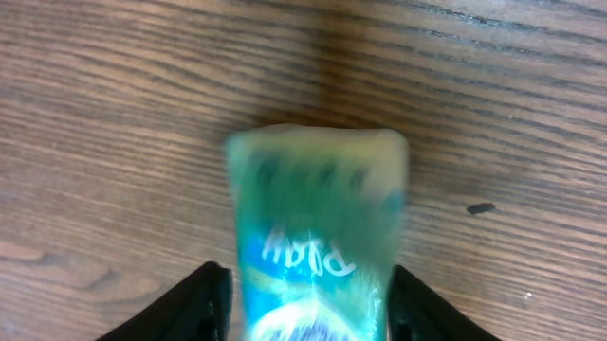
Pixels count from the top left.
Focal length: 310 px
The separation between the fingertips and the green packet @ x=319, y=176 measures 4 centimeters.
